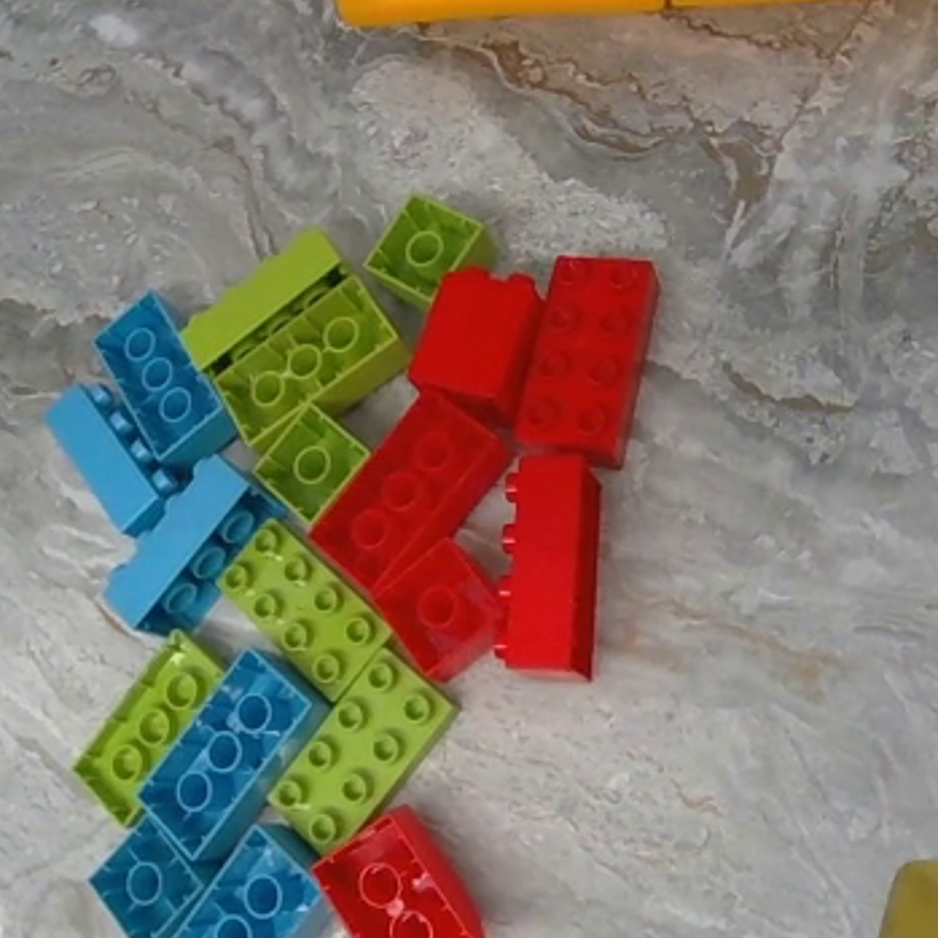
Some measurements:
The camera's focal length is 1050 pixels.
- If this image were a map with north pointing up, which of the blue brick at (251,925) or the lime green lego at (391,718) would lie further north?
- the lime green lego
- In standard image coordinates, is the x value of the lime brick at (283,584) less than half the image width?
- yes
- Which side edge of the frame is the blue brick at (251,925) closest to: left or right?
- left
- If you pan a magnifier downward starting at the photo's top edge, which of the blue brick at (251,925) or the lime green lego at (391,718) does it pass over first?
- the lime green lego
